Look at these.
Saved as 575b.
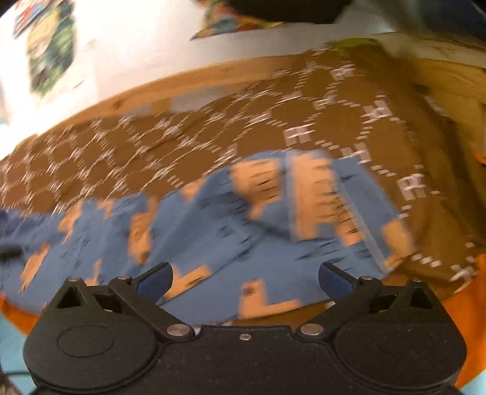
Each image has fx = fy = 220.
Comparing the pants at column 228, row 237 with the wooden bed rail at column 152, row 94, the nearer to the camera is the pants.
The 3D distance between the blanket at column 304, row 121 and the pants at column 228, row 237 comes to 16.7 centimetres.
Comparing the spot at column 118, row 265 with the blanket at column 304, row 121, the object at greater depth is the blanket at column 304, row 121.
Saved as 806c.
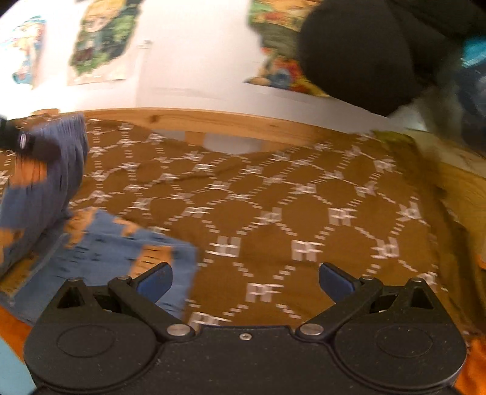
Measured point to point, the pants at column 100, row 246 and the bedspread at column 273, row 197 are 24.5 centimetres apart.
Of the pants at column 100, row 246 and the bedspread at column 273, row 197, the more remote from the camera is the bedspread.
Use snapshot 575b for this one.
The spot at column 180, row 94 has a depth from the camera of 46.0 centimetres.
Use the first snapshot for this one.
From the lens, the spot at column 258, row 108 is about 32.7 centimetres away.
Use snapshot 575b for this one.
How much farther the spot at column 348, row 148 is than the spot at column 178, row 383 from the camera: 18.4 centimetres.
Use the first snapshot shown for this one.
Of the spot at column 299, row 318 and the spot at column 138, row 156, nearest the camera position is the spot at column 299, row 318.
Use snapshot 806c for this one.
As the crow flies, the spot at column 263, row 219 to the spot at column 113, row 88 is 57.5 centimetres.
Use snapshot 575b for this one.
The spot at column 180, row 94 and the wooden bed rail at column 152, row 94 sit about 7.0 centimetres from each other.
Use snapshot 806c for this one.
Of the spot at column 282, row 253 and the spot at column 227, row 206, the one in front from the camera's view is the spot at column 282, row 253.
